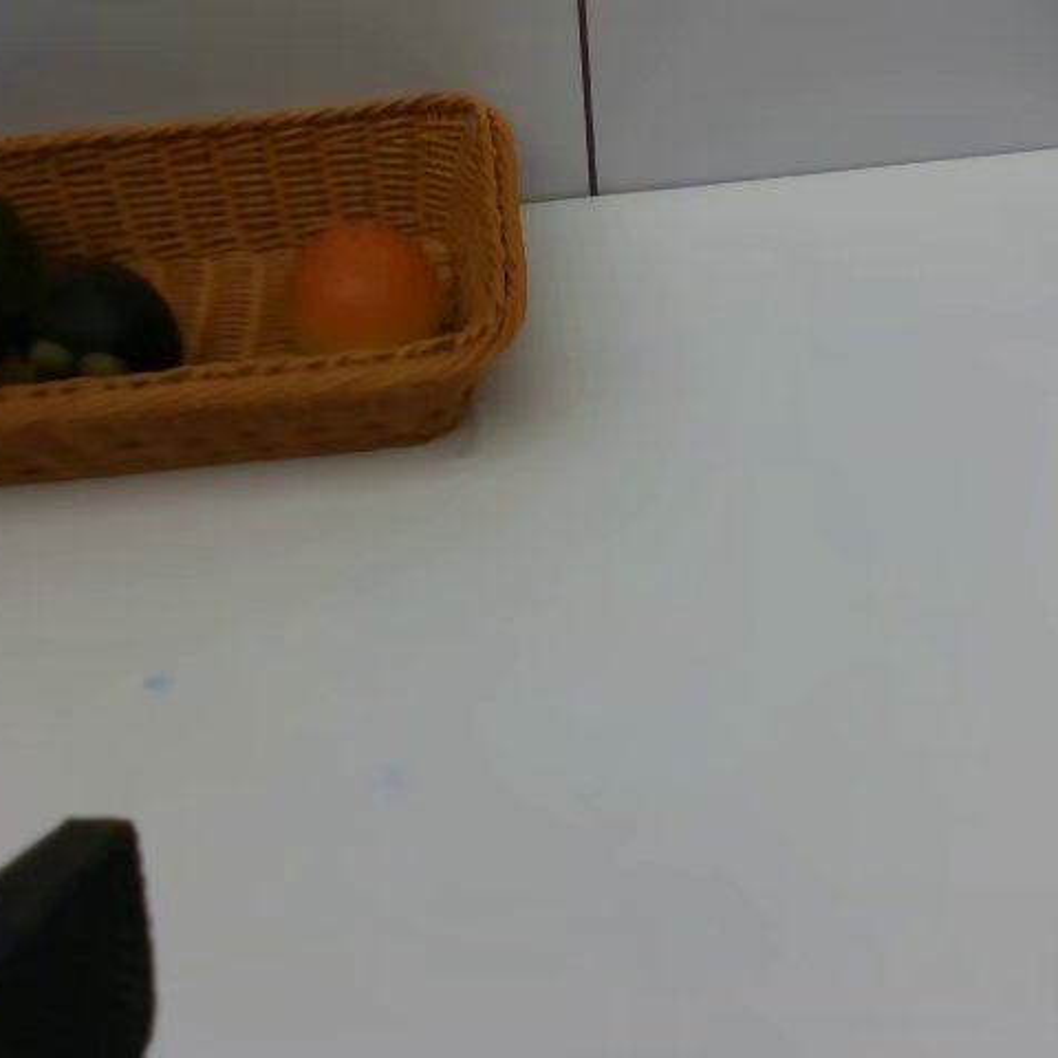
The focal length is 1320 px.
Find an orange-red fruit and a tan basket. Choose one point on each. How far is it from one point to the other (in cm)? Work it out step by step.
Orange-red fruit: pixel (369, 292), depth ≈ 54.1 cm
Tan basket: pixel (206, 203), depth ≈ 62.9 cm
Difference across the image ≈ 10.6 cm
Depth difference = 62.9 − 54.1 = 8.8 cm
Straight-line distance = √(difference across the image² + depth difference²) = √(10.6² + 8.8²) = 13.8 cm
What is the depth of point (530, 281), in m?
0.634
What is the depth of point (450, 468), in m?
0.547
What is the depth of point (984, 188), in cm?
65.7
